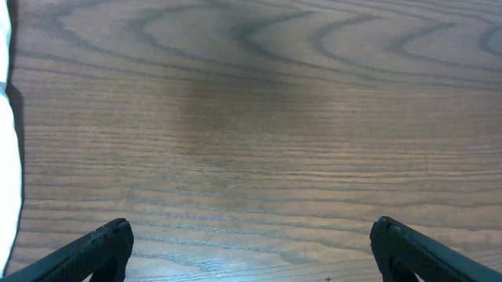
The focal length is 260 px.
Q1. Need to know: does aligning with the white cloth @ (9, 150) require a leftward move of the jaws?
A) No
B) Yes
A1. B) Yes

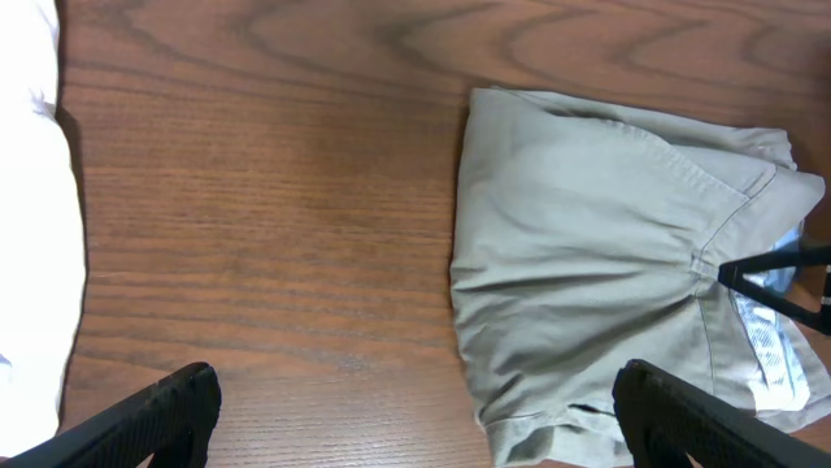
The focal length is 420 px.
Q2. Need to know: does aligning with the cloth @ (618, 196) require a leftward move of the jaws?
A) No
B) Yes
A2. A) No

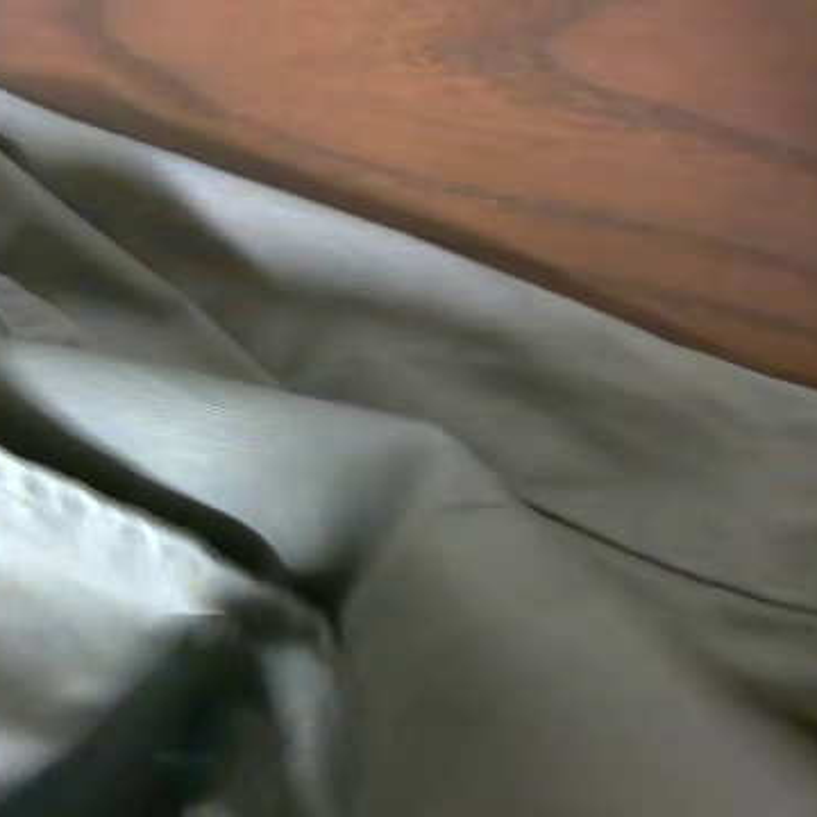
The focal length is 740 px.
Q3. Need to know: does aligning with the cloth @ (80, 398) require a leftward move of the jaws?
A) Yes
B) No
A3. A) Yes

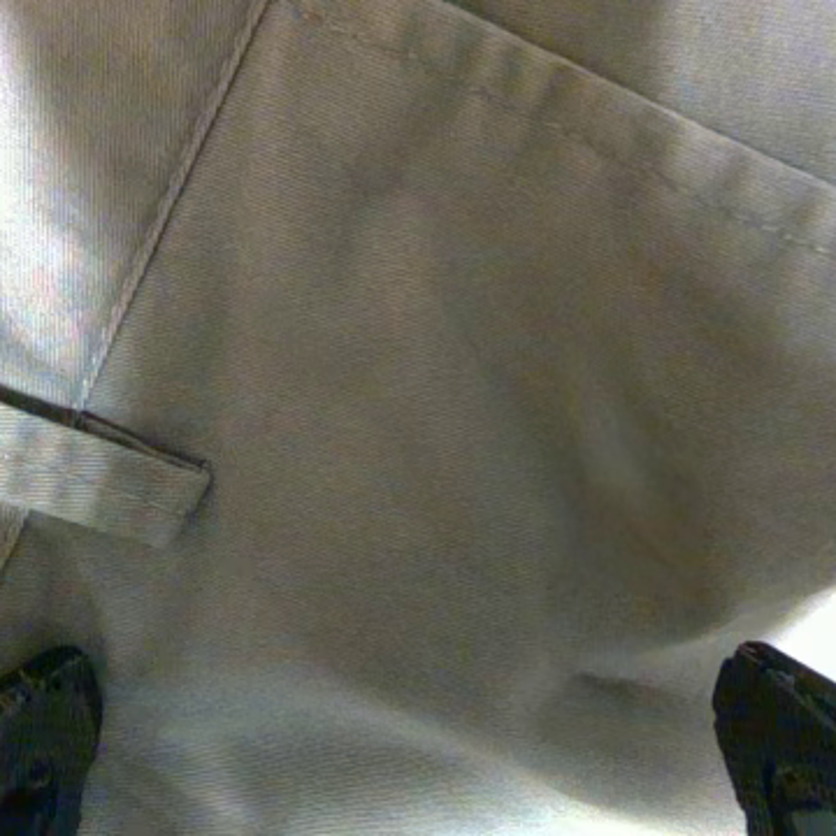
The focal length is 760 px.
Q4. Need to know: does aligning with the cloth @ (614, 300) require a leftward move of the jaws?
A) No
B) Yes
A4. A) No

